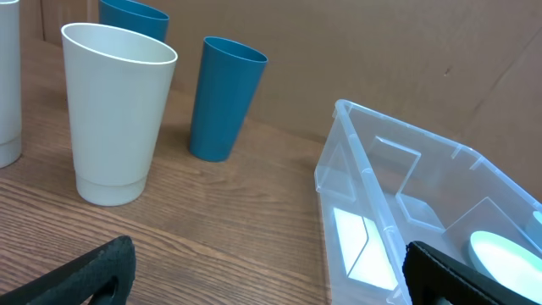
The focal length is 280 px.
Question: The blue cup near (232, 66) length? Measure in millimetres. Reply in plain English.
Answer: Roughly 180 millimeters.

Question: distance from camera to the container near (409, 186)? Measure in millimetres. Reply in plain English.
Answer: The depth is 514 millimeters.

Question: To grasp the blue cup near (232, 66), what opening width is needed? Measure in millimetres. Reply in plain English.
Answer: Probably around 74 millimeters.

